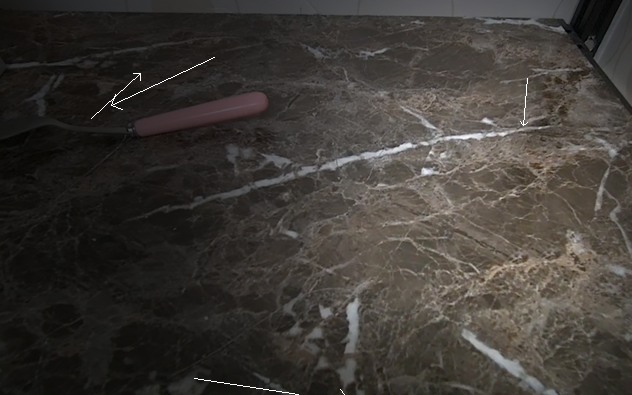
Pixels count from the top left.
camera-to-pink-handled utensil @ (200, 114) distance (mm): 267
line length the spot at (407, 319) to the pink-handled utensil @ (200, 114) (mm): 178
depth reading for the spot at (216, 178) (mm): 248
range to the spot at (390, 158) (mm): 251
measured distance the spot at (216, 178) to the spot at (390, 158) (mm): 109
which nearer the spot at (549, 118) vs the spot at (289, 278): spot at (289, 278)
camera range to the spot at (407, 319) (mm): 181
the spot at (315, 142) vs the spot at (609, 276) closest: spot at (609, 276)
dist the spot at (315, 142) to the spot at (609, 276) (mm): 192
